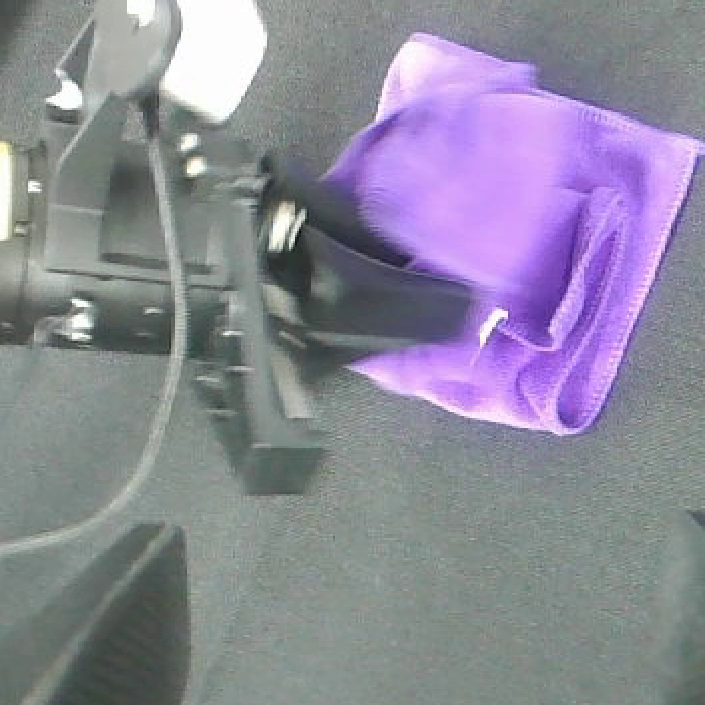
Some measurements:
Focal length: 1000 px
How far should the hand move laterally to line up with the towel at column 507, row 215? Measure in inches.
1.7in right
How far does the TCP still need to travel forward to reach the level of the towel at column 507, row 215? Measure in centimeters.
29.2cm
